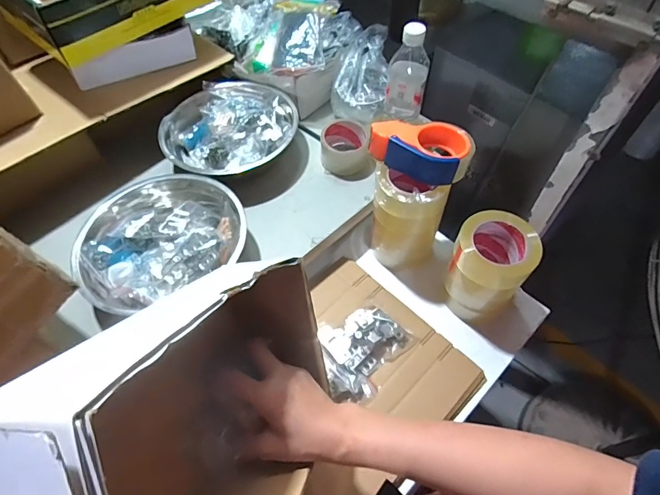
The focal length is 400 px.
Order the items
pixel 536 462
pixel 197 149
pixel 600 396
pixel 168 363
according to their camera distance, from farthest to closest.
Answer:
pixel 600 396, pixel 197 149, pixel 168 363, pixel 536 462

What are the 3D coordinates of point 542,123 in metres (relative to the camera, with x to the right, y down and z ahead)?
(0.422, -0.246, 0.785)

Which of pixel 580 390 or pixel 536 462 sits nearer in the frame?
pixel 536 462

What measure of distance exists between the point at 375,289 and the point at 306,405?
34.1 centimetres

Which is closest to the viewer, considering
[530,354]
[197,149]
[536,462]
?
[536,462]

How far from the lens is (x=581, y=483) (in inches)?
12.85

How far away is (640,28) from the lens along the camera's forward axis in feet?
1.531

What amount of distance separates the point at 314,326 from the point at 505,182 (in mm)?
713

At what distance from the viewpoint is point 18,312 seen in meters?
0.413

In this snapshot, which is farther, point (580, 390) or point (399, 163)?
point (580, 390)

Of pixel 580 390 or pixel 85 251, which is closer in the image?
pixel 85 251

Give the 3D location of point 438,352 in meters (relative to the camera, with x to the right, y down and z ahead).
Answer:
(0.176, 0.170, 0.639)

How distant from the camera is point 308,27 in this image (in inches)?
29.52

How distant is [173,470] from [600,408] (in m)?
1.283

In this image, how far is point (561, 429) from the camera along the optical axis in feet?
3.891

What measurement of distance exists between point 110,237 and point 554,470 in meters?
0.634

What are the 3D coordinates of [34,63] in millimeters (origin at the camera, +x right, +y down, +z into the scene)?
(-551, -344, 739)

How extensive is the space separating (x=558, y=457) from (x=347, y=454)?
18.6cm

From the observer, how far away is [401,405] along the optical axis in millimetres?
600

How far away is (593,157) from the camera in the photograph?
24.14 inches

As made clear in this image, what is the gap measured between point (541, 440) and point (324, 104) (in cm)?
69.8

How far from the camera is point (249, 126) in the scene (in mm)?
748

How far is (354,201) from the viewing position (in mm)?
719
